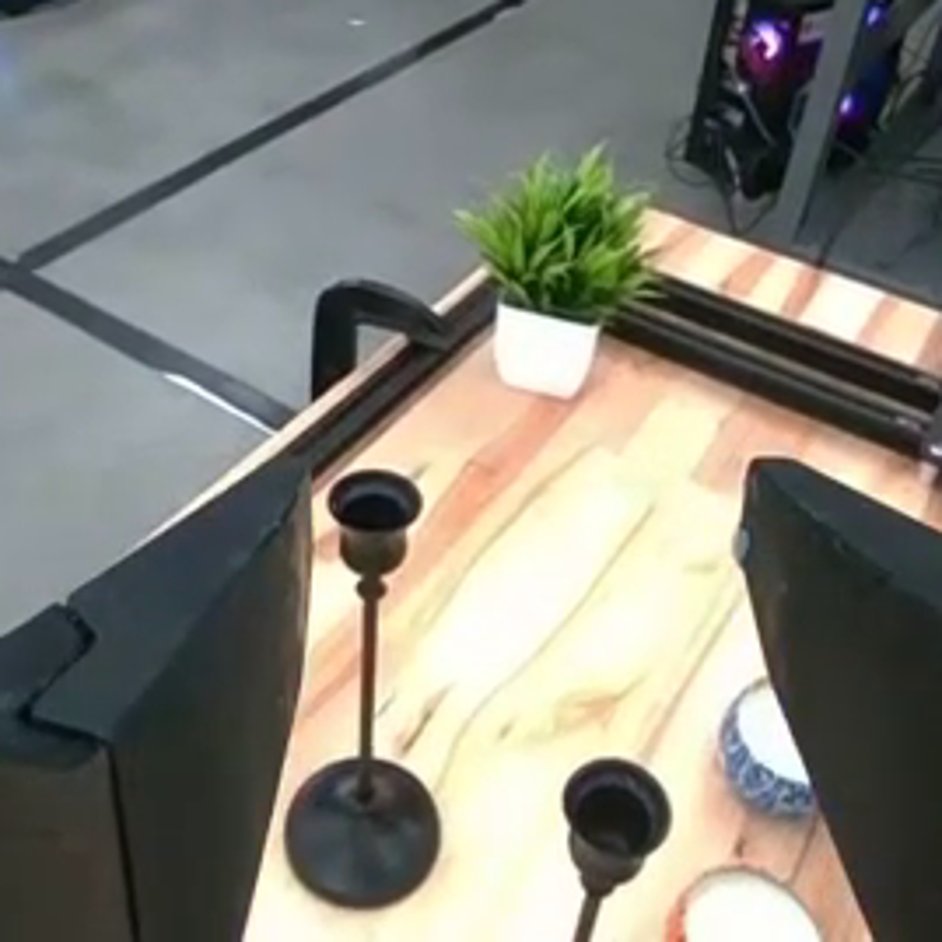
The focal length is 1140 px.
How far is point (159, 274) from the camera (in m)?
2.528
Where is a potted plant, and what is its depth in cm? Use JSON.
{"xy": [551, 229], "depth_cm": 73.3}
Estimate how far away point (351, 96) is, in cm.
339.2
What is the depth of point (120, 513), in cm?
191.0
